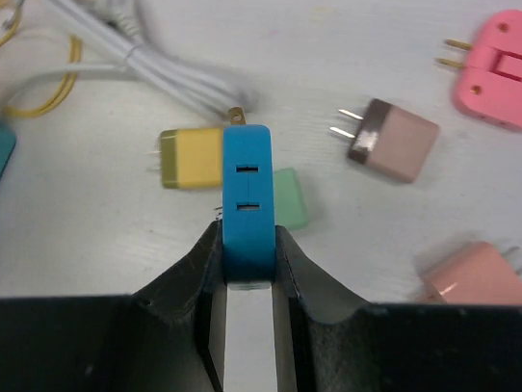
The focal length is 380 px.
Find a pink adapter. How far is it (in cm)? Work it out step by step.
Pixel: (504, 88)
Endpoints: (495, 14), (495, 124)
Size in the image = 124 - 14 = 110 px
Real size ≈ 6.7 cm
Distance = focal length * real size / size in the image = 380 * 6.7 / 110 = 23.1 cm
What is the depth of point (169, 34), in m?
0.29
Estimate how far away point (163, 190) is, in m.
0.29
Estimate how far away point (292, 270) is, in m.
0.10
